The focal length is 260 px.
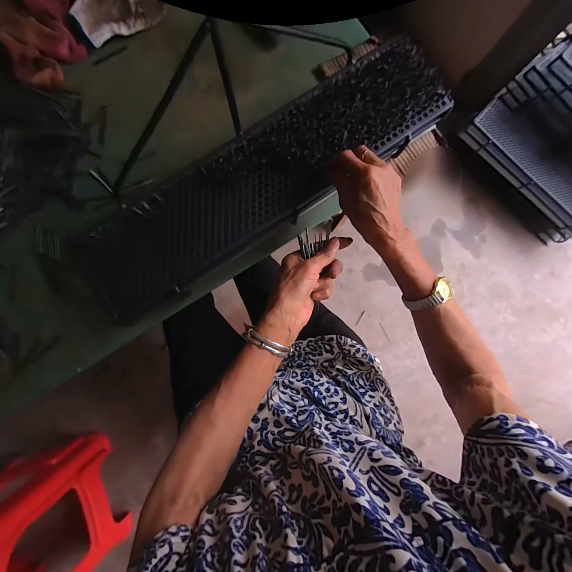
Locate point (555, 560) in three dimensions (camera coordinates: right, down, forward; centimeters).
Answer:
(15.3, 15.6, 15.0)

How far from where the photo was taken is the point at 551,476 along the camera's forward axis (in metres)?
0.189

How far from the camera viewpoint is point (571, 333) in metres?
1.102

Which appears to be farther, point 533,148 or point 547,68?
point 533,148

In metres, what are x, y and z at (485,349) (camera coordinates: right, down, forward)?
(0.252, 0.081, 0.334)

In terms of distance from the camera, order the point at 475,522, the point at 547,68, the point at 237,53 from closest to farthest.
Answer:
the point at 475,522
the point at 237,53
the point at 547,68

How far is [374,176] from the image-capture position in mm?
308

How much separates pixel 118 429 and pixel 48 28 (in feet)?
3.808

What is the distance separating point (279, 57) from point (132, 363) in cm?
106.8

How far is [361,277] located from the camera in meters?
1.063

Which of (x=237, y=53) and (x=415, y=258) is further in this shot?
(x=237, y=53)

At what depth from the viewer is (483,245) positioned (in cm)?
111.3

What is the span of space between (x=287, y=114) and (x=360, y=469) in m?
0.450

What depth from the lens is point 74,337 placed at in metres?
0.424

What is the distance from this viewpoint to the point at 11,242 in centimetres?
42.0

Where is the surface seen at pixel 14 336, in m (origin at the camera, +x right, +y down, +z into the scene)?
(-0.428, 0.080, 0.415)

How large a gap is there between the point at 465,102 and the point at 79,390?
6.112 ft

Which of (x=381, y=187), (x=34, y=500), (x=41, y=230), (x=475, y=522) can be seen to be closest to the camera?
(x=475, y=522)

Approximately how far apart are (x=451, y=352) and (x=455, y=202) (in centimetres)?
100.0

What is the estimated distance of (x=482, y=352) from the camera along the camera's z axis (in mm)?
331

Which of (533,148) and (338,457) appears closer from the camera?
(338,457)

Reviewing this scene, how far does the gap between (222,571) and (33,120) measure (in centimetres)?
66.5

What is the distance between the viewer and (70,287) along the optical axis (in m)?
0.425
